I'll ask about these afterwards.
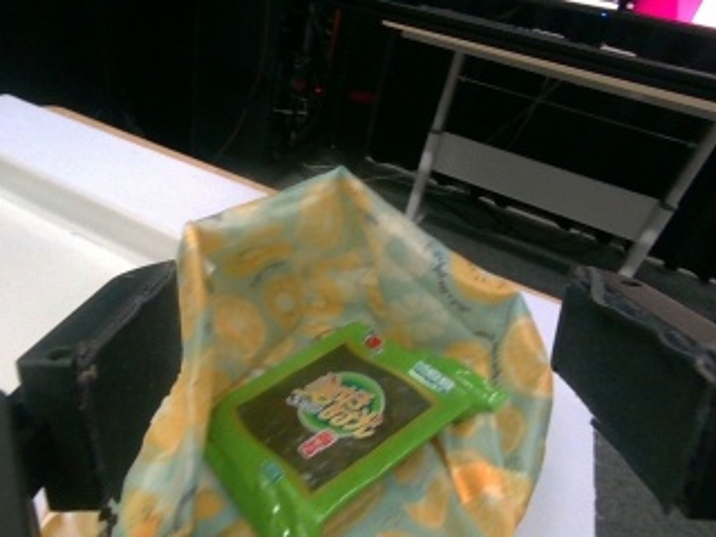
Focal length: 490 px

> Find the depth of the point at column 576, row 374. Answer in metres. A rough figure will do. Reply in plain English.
The depth of the point at column 576, row 374 is 0.09m.
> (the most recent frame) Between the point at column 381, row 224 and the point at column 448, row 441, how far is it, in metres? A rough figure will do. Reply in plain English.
The Euclidean distance from the point at column 448, row 441 to the point at column 381, row 224 measures 0.13m.
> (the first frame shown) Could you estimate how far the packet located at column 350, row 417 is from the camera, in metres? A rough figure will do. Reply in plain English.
The camera sees the packet located at column 350, row 417 at a depth of 0.28m.
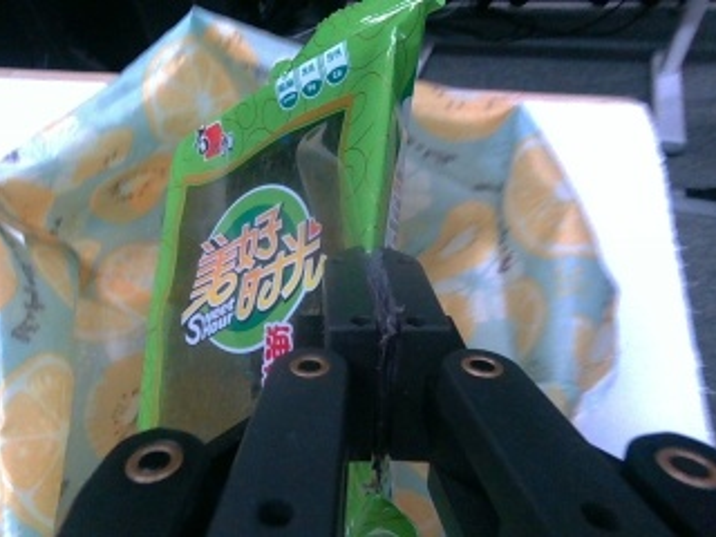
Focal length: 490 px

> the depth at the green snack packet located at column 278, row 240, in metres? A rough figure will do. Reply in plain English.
The range from the camera to the green snack packet located at column 278, row 240 is 0.13m.
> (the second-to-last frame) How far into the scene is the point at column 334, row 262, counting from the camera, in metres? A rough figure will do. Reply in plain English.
By my estimate, the point at column 334, row 262 is 0.34m from the camera.
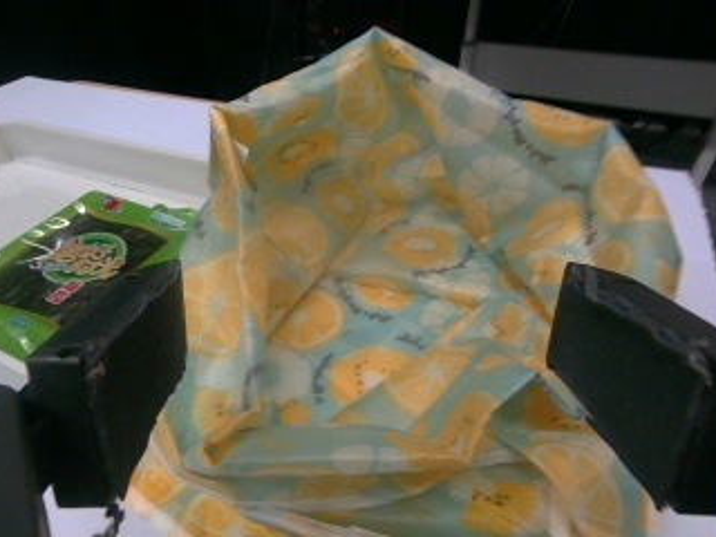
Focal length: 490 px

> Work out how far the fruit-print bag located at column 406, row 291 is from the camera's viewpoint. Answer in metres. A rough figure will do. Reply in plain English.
The distance from the camera to the fruit-print bag located at column 406, row 291 is 0.30m.
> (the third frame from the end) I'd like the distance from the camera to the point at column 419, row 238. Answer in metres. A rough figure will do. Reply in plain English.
Seen from the camera, the point at column 419, row 238 lies at a depth of 0.31m.
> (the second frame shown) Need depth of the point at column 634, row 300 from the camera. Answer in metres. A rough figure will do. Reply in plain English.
The camera's distance to the point at column 634, row 300 comes out to 0.26m.
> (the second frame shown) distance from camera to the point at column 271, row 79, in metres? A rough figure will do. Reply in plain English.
The estimated depth of the point at column 271, row 79 from the camera is 0.15m.
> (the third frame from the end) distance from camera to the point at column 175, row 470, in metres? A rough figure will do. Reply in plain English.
Measured from the camera, the point at column 175, row 470 is 0.19m away.
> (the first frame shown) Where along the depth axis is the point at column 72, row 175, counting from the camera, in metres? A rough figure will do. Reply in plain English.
Seen from the camera, the point at column 72, row 175 lies at a depth of 0.51m.
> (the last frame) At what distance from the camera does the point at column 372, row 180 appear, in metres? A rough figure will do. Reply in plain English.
By my estimate, the point at column 372, row 180 is 0.35m from the camera.
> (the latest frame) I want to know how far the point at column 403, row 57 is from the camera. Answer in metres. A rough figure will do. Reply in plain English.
Measured from the camera, the point at column 403, row 57 is 0.27m away.
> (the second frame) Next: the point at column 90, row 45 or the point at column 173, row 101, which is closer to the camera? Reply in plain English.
From the camera's viewpoint, the closer of the point at column 90, row 45 and the point at column 173, row 101 is the point at column 173, row 101.
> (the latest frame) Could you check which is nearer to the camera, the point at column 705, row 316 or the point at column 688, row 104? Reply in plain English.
Measured from the camera, the closer of the point at column 705, row 316 and the point at column 688, row 104 is the point at column 705, row 316.
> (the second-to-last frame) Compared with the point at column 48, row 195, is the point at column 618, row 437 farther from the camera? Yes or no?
Yes.
